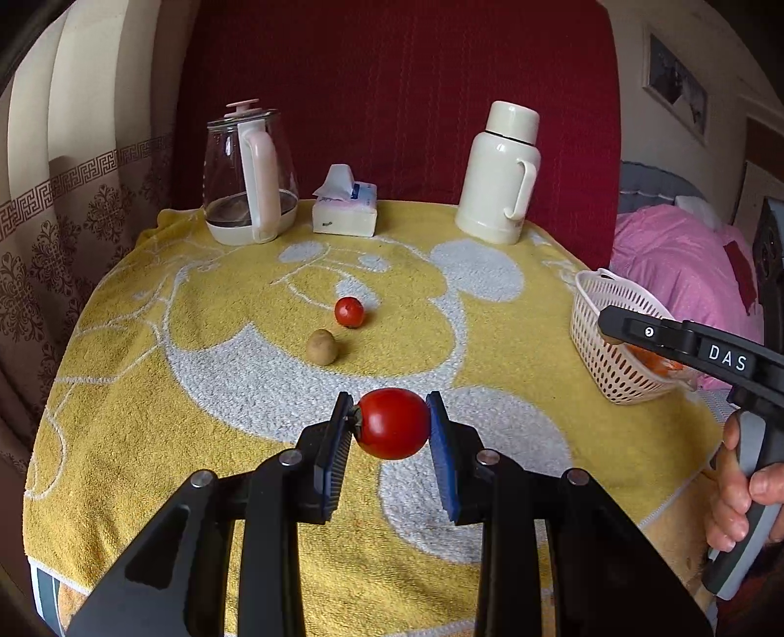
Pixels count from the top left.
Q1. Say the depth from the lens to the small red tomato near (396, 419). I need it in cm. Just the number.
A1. 10.5

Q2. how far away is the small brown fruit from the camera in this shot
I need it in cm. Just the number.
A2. 23.3

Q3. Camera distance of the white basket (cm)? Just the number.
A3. 20.7

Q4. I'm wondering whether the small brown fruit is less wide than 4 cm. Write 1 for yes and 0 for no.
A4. 1

